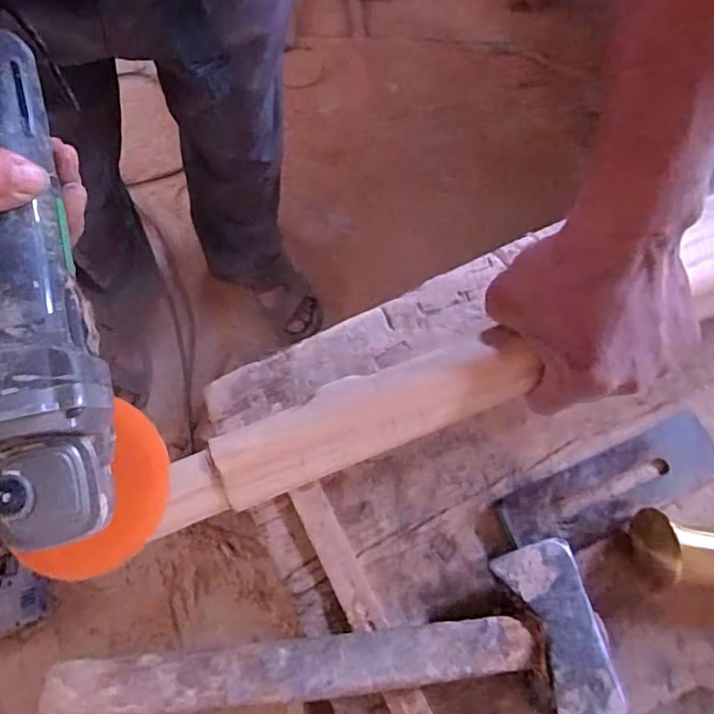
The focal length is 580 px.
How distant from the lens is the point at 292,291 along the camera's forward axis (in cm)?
113.2

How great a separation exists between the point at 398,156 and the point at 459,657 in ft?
3.944

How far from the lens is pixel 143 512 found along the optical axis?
1.016ft

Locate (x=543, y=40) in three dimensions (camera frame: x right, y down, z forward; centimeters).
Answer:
(42.5, -75.8, 142.1)

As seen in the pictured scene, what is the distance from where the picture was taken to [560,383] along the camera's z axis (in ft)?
1.197

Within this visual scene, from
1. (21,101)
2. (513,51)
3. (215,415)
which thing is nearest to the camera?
(21,101)

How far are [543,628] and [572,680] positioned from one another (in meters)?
0.026

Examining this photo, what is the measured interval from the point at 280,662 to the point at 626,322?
0.267 meters

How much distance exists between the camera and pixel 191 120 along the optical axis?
0.675 meters

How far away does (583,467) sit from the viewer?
0.435 metres

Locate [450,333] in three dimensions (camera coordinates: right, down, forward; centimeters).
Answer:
(6.3, -2.1, 45.4)

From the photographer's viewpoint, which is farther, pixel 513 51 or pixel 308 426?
pixel 513 51

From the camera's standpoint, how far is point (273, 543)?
39.3 centimetres

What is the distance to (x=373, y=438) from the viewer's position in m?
0.351

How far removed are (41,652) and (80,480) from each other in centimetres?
89.3

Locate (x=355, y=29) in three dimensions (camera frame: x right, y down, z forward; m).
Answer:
(-0.015, -0.833, 1.424)

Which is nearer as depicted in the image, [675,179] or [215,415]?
[675,179]

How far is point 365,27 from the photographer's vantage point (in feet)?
4.677

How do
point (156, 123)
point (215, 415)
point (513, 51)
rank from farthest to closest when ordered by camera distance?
point (513, 51)
point (156, 123)
point (215, 415)

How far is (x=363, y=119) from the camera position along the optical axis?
1.382 metres

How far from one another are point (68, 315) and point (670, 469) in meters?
0.401

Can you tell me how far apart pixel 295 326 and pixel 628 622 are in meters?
0.801

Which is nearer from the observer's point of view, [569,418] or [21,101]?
[21,101]
